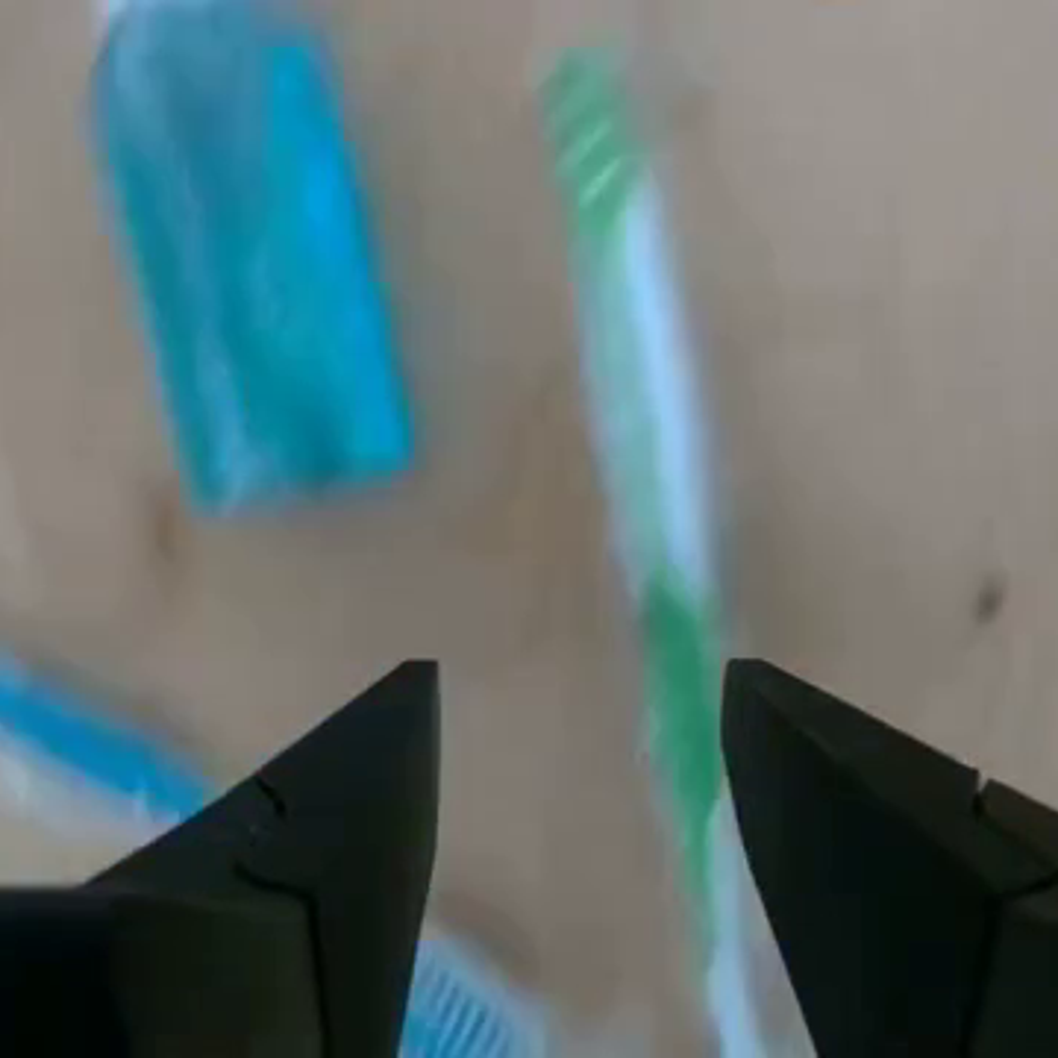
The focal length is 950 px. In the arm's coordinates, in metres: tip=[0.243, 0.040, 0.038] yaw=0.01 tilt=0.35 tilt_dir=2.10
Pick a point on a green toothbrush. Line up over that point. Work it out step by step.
Green toothbrush: pixel (648, 530)
Spot straight below the gripper: (602, 634)
Gap right in the image ≈ 0.007 m
Gap up in the image ≈ 0.017 m
Image right, in the arm's axes = (cos(yaw), sin(yaw)) = (cos(0.01), sin(0.01)) = (1.000, 0.010)
Image up, in the arm's axes = (-sin(yaw), cos(yaw)) = (-0.010, 1.000)
Move = gap right × image right + gap up × image up = 0.007 × (1.000, 0.010) + 0.017 × (-0.010, 1.000) = (0.007, 0.017) m
Goal = tip + move = (0.243, 0.040) + (0.007, 0.017) = (0.250, 0.057) m
Distance to move = √(0.007² + 0.017²) = 0.018 m
Lined up to begin with (within 0.02 m)? 0.018 < 0.02, so yes
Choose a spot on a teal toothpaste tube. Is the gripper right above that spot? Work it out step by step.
Teal toothpaste tube: pixel (254, 263)
Spot straight below the gripper: (602, 634)
Gap right in the image ≈ -0.048 m
Gap up in the image ≈ 0.055 m
Image right, in the arm's axes = (cos(yaw), sin(yaw)) = (cos(0.01), sin(0.01)) = (1.000, 0.010)
Image up, in the arm's axes = (-sin(yaw), cos(yaw)) = (-0.010, 1.000)
Move = gap right × image right + gap up × image up = -0.048 × (1.000, 0.010) + 0.055 × (-0.010, 1.000) = (-0.049, 0.055) m
Goal = tip + move = (0.243, 0.040) + (-0.049, 0.055) = (0.194, 0.095) m
Distance to move = √((-0.049)² + 0.055²) = 0.074 m
Lined up (within 0.02 m)? 0.074 ≥ 0.02, so no
